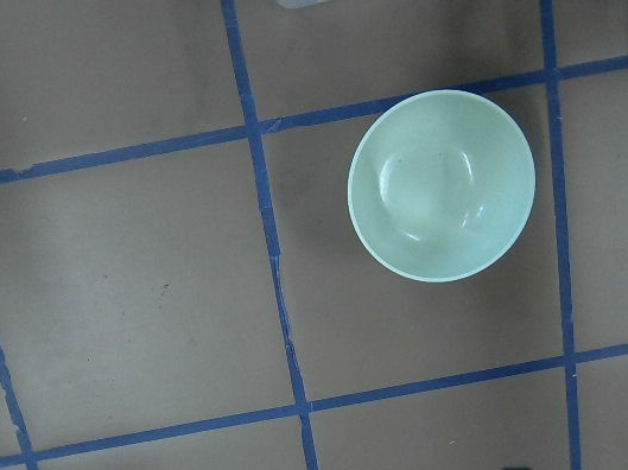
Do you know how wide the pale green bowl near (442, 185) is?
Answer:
about 0.134 m
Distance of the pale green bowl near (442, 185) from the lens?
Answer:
about 0.446 m
